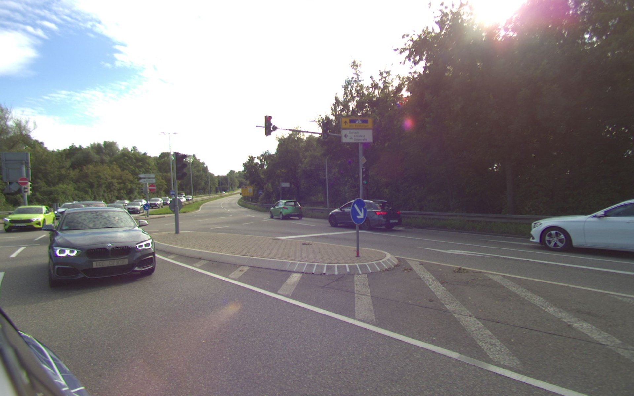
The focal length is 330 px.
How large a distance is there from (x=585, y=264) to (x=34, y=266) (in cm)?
1257

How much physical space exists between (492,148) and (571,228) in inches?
337

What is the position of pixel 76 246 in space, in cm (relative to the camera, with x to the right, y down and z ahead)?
(-451, 92, 632)

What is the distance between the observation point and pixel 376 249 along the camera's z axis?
865 cm

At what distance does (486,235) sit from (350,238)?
5.54 m

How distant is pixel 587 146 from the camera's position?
14.5m

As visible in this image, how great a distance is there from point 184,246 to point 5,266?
420 centimetres

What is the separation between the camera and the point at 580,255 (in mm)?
8150

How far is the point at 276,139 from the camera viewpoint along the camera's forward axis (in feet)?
148

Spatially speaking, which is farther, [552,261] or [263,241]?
[263,241]

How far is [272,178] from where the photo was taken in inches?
1695

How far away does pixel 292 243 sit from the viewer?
34.6ft

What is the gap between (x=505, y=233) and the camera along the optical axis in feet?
42.7

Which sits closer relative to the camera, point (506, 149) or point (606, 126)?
point (606, 126)

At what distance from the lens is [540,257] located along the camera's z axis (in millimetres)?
8019

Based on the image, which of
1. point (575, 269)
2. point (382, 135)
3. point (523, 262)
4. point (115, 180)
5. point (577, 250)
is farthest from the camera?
point (115, 180)

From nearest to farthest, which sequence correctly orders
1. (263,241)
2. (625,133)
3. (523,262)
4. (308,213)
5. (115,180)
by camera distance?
(523,262)
(263,241)
(625,133)
(308,213)
(115,180)

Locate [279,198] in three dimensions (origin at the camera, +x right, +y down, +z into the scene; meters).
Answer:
(-4.39, 0.20, 44.08)

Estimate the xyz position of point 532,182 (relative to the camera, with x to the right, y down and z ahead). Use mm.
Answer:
(12403, -757, 18557)

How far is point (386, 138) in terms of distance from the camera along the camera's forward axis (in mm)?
24091

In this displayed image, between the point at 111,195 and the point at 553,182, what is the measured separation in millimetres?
77532

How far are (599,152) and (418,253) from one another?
11029 mm

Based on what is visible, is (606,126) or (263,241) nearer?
(263,241)
